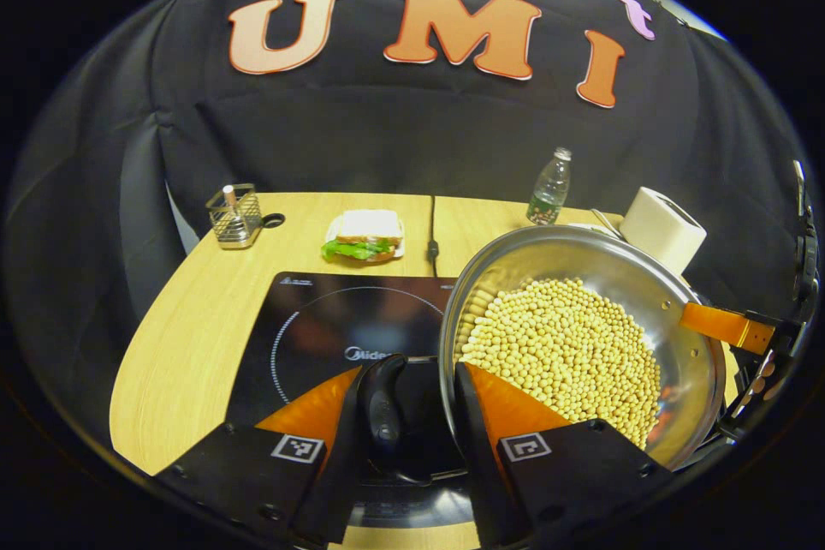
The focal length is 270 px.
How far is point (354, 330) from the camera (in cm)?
28.4
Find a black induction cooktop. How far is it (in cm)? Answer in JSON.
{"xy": [339, 320], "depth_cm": 29.4}
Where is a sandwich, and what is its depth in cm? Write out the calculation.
Location: (365, 241)
Edges: (335, 234), (402, 236)
Size in pixels = √((402 - 335)² + (236 - 234)²) = 67 px
Actual size ≈ 11.4 cm
Distance from the camera = focal length · actual size / size in pixels = 270 · 11.4 / 67 = 45.9 cm
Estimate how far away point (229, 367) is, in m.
0.254
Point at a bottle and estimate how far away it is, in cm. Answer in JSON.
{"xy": [552, 185], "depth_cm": 45.3}
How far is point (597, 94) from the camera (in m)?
0.494
